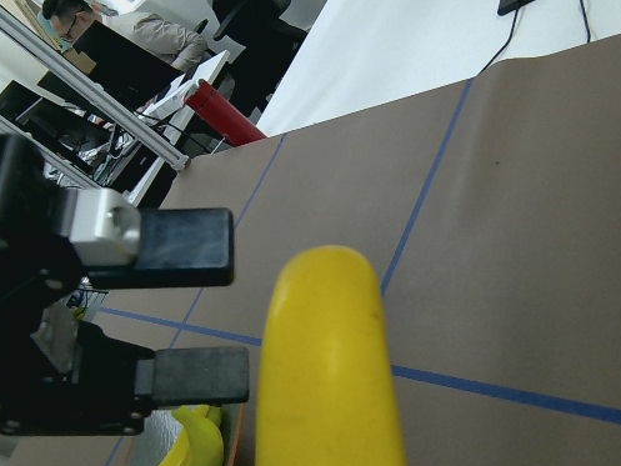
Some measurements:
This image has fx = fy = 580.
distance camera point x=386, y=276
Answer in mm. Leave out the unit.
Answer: 645
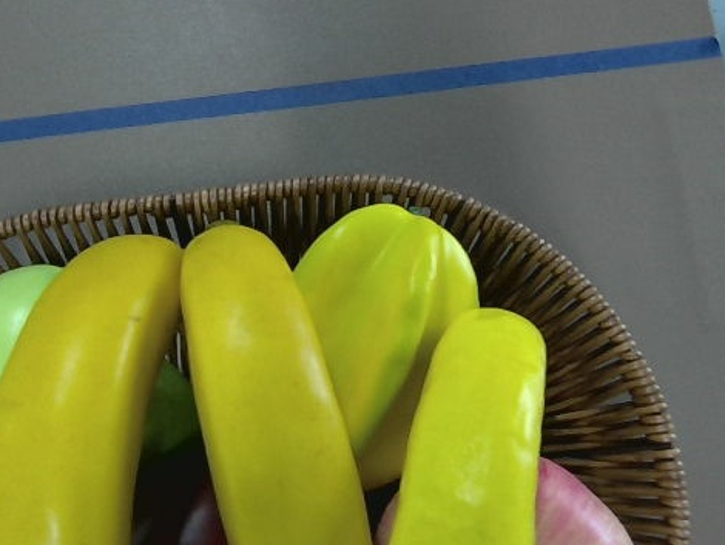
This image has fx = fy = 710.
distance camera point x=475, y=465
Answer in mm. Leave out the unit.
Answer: 181
